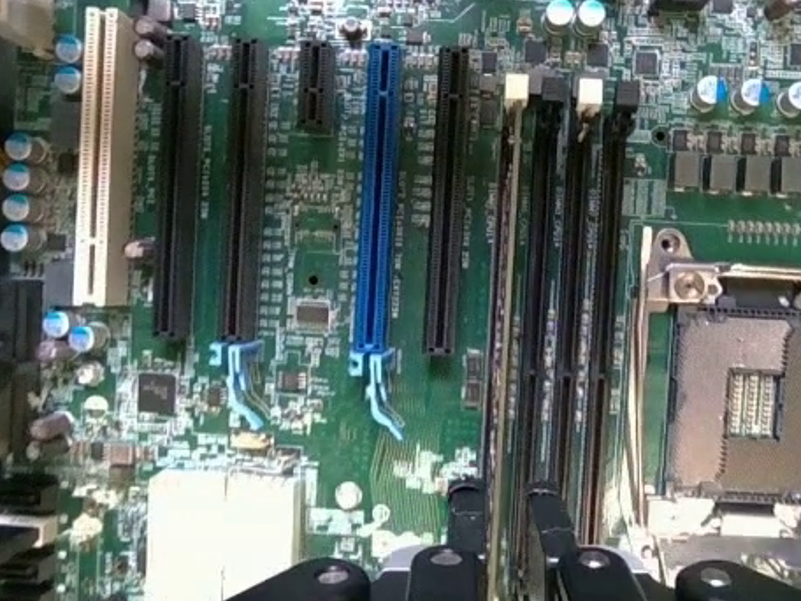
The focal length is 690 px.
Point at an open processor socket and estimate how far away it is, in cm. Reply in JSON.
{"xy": [750, 406], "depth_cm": 20.8}
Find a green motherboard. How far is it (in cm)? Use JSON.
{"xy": [306, 231], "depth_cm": 21.1}
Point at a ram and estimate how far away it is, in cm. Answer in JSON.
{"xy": [503, 334], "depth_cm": 20.7}
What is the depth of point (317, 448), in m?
0.213
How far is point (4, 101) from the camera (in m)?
0.210
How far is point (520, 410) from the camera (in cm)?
20.8
